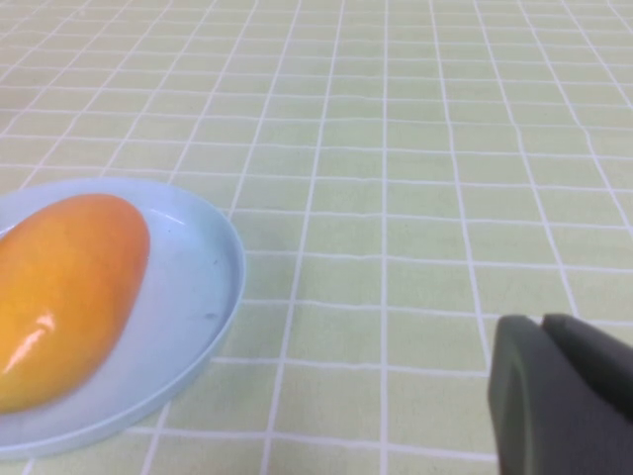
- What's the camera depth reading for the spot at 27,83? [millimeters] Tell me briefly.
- Somewhere near 529 mm.
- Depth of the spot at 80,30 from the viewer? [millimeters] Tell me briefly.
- Looks like 626 mm.
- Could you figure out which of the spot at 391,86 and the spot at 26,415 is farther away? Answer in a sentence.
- The spot at 391,86 is the farther one.
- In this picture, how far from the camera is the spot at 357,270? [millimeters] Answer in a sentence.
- That's 347 mm.
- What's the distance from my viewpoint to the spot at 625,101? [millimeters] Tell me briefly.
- About 508 mm.
